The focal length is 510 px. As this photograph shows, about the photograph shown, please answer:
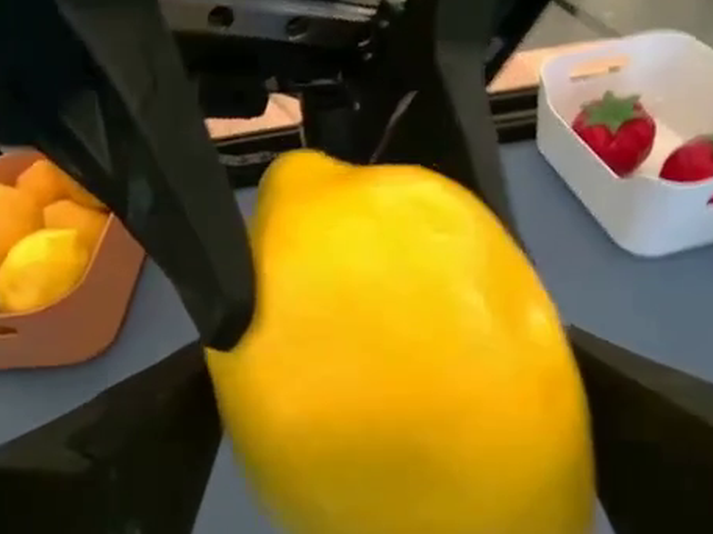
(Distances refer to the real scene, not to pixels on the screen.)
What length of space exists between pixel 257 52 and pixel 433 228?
8.4 cm

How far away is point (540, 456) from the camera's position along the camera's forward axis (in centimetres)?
7.5

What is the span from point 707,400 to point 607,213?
1.229ft

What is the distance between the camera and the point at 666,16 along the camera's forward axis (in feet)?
8.590

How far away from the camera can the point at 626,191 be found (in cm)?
38.0

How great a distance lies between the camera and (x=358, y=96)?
6.10 inches

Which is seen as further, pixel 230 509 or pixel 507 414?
pixel 230 509

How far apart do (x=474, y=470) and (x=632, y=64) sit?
0.524m

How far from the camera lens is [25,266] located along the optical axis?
0.320 meters

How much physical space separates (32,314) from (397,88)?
296 millimetres

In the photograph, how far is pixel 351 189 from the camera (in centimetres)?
8.5

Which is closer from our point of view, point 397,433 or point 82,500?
point 82,500

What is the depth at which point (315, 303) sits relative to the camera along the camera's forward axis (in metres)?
0.077

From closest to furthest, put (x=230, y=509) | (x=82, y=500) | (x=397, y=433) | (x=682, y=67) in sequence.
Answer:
(x=82, y=500), (x=397, y=433), (x=230, y=509), (x=682, y=67)

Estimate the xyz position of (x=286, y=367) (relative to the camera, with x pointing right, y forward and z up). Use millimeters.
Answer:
(-11, 77, -15)

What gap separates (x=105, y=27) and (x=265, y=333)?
2.20 inches

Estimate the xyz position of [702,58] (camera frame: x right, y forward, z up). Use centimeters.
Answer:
(30.0, 45.4, 18.1)

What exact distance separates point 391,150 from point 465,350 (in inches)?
3.11

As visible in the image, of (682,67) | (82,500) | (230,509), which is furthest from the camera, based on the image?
(682,67)

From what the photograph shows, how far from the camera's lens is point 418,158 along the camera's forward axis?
129 mm

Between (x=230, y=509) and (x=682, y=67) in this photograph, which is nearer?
(x=230, y=509)

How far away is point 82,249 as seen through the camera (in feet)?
1.119

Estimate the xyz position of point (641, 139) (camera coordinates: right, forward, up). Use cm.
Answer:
(22.7, 41.5, 10.1)
